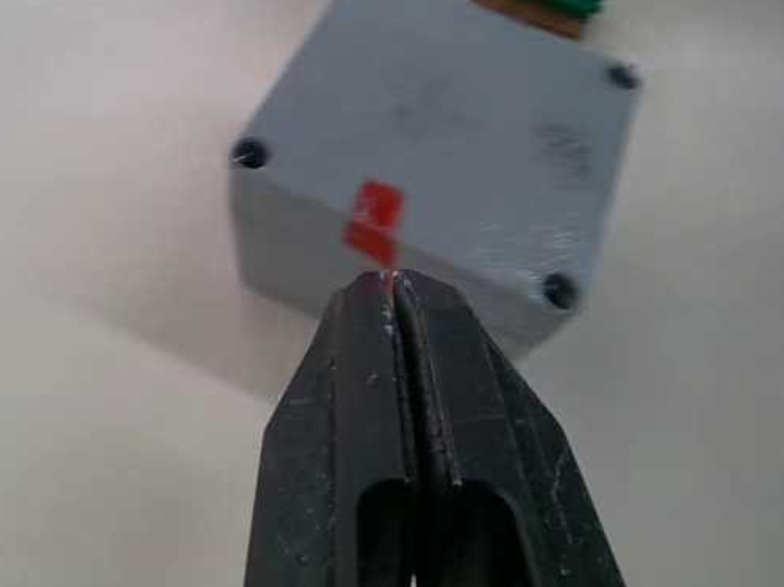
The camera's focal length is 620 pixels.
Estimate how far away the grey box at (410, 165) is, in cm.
12.7
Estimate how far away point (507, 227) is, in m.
0.122
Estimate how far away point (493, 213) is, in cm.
12.3
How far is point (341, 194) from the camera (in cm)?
12.0
